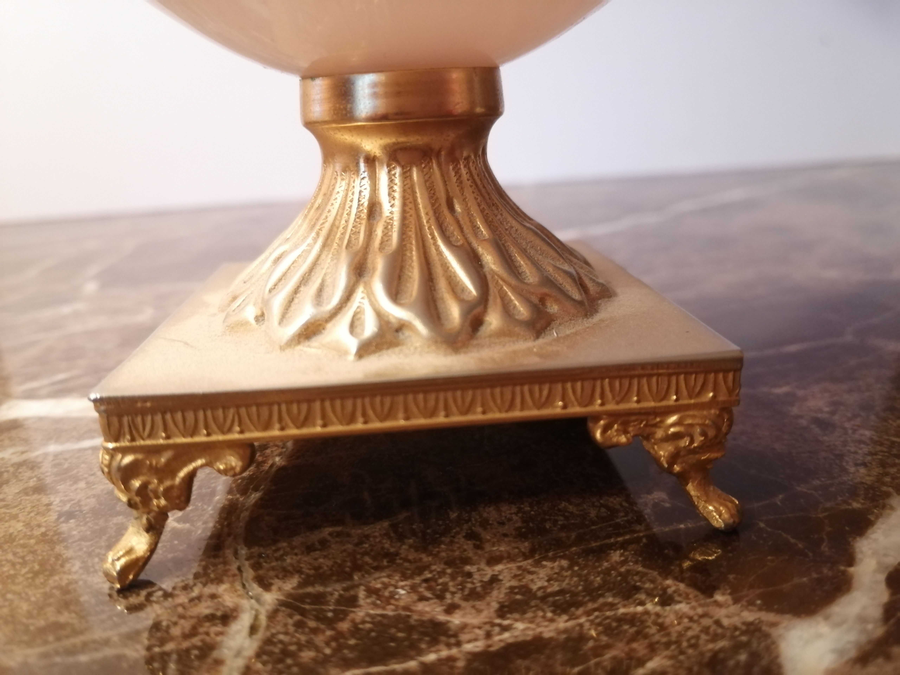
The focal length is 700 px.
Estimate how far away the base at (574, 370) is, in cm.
16.0
